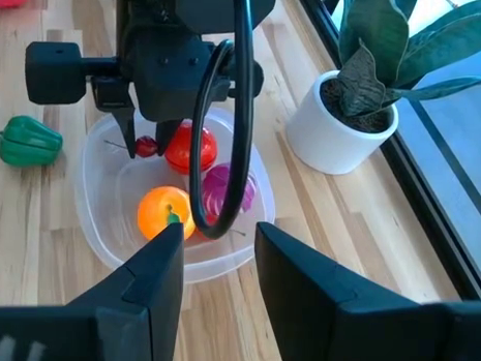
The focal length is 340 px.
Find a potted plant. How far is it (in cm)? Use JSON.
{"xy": [369, 90], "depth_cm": 30.3}
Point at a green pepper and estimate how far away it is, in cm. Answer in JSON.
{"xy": [28, 142], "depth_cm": 30.6}
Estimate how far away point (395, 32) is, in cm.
25.0
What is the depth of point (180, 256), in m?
0.091
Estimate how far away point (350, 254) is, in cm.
35.1
